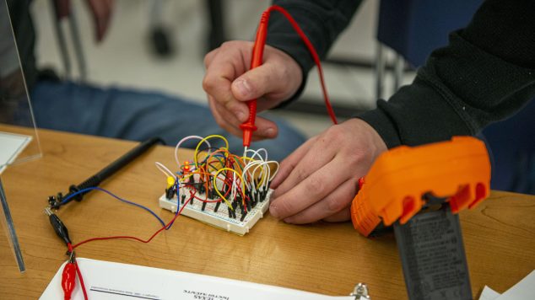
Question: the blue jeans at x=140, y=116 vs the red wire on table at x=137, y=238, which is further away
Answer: I think the blue jeans.

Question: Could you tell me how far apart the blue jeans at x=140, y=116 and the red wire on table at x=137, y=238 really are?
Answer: Roughly 35.5 centimetres in a straight line.

